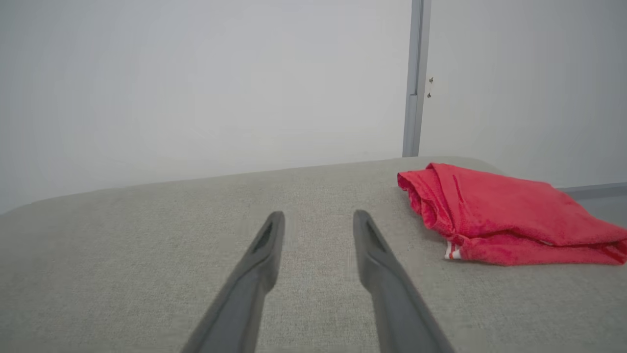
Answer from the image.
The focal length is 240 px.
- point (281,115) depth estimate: 63 centimeters
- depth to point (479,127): 71 centimeters
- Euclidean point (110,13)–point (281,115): 43 centimeters
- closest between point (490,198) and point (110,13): point (490,198)
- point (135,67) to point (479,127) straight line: 94 centimeters
